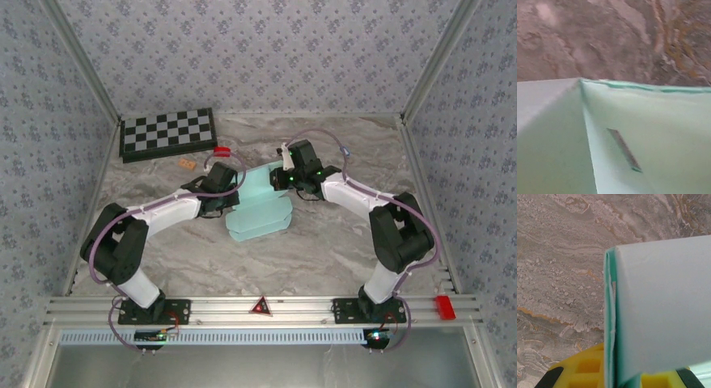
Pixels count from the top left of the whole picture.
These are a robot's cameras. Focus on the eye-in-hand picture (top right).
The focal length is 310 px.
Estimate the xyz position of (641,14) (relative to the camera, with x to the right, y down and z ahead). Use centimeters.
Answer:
(2.0, -6.0, 23.6)

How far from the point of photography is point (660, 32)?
8.89 inches

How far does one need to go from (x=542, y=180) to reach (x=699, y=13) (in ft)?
0.580

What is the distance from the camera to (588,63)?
24.2cm

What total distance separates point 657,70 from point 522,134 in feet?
0.517

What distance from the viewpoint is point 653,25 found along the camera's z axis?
22.9 centimetres

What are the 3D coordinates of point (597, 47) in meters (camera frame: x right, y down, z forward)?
(-0.013, -0.038, 0.244)

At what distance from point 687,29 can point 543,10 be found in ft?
0.427

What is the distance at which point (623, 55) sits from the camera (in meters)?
0.232

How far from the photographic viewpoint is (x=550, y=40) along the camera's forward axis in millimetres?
265

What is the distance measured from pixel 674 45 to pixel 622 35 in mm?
41

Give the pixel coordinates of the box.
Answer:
(696, 157)

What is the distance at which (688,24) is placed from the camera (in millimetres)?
219

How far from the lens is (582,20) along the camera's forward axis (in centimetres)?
25.7

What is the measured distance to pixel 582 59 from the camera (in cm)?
24.6
